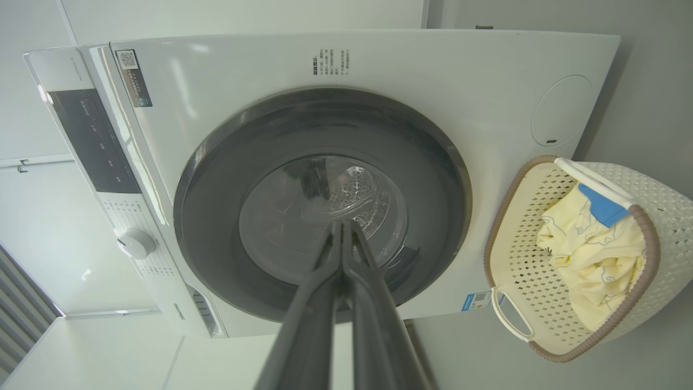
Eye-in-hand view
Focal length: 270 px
The surface at (265, 52) or the surface at (569, 370), which one's closer?
The surface at (265, 52).
Depth of the surface at (249, 37) from the viewer, in metres?
0.309 metres.
The surface at (536, 255) further away than the surface at (323, 20)?
No.
the depth at the surface at (268, 101), in metres?
0.317 metres.
Checking: how far is the surface at (207, 148) from my camera right now, in metres?
0.342 metres.
Find the distance between the surface at (323, 20) and the surface at (265, 52). Report lengths in metres.
0.645 metres.
